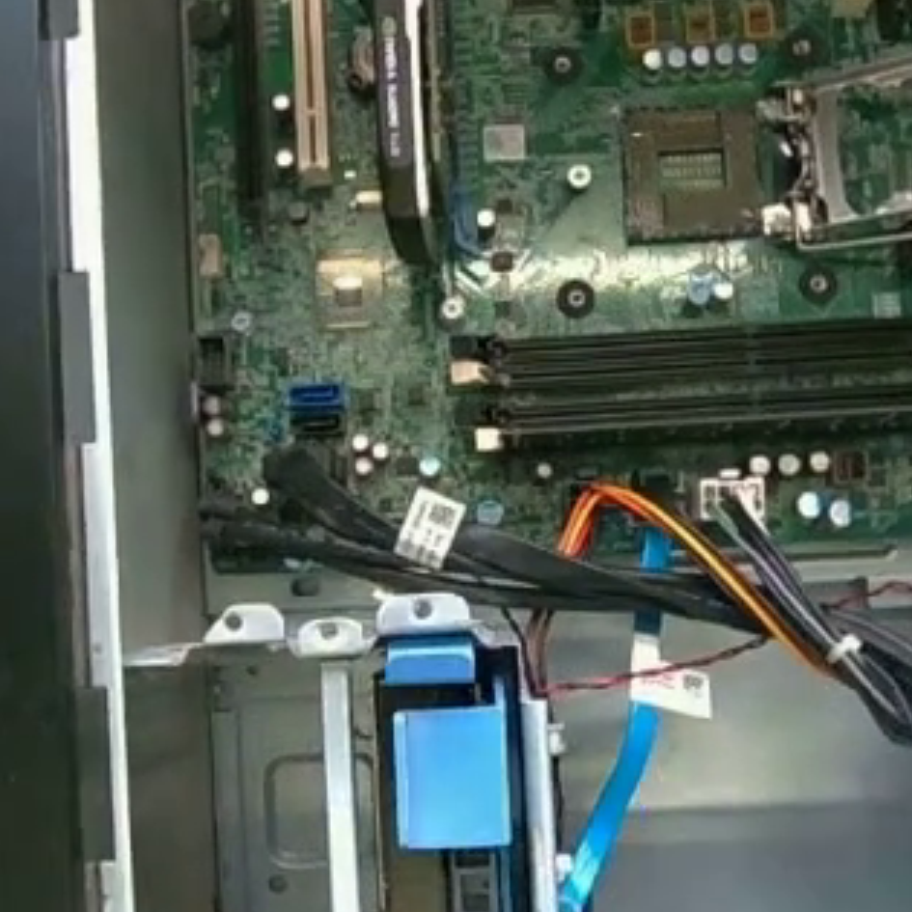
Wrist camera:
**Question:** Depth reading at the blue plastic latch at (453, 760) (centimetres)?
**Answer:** Depth: 21.6 cm.

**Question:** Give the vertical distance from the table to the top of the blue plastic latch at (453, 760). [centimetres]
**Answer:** It reaches 16.1 cm.

